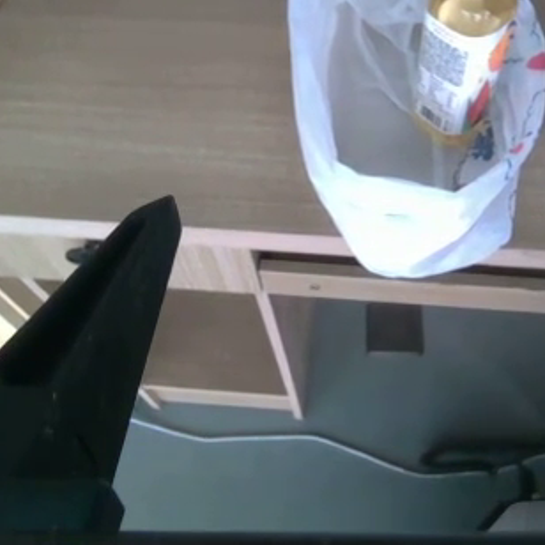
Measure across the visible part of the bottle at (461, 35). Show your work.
Real span: about 6.8 cm
Edges: (423, 26), (507, 46)
Span in the image = sqrt((507 - 423)^2 + (46 - 26)^2) = 86 px
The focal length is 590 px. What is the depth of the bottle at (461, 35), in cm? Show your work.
Depth = focal length * real span / span in the image = 590 * 6.8 / 86 = 46.7 cm
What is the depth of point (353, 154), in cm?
53.7
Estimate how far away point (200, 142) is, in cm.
54.5
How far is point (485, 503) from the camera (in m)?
1.039
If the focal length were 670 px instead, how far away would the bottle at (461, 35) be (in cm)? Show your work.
Depth = focal length * real span / span in the image = 670 * 6.8 / 86 = 53.0 cm
